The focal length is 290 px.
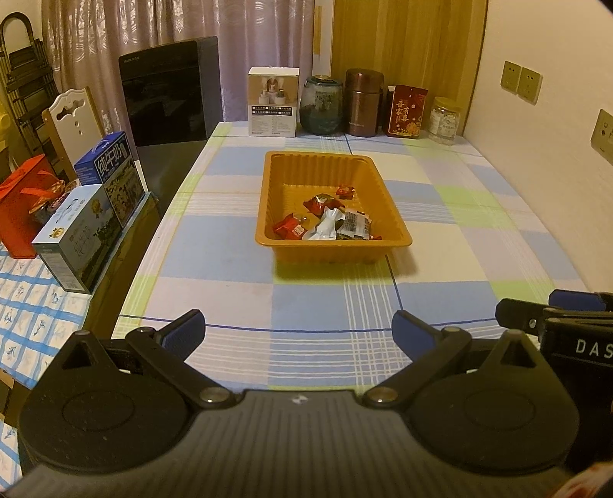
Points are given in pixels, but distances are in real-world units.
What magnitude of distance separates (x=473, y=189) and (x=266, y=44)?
1.369 m

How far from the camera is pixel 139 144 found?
0.922 meters

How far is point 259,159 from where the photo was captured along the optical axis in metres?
0.656

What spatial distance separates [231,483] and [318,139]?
2.639 ft

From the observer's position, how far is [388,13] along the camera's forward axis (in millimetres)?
602

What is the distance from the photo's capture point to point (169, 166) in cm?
100.3

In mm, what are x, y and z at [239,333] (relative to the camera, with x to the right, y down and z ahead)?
(-81, 104, 334)

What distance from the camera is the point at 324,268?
0.419m

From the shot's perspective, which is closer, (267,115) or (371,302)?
(371,302)

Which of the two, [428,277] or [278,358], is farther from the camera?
[428,277]

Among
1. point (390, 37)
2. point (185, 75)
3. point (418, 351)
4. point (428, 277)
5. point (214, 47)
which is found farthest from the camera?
point (214, 47)

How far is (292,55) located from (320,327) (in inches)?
62.20

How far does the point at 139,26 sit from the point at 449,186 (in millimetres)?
1809

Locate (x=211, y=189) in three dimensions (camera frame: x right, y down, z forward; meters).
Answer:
(-0.192, -0.120, 0.552)

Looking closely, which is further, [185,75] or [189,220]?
[185,75]

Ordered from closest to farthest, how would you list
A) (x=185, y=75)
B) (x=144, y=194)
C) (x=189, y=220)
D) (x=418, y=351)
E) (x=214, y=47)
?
(x=418, y=351) → (x=189, y=220) → (x=185, y=75) → (x=214, y=47) → (x=144, y=194)

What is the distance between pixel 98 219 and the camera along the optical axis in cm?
69.2

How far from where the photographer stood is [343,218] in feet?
1.535

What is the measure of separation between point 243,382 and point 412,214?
423mm

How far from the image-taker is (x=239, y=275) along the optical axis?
0.401 metres

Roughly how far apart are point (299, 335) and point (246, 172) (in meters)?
0.402

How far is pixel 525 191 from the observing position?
60.3cm

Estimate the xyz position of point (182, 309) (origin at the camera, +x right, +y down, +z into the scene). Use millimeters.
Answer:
(-164, 81, 351)
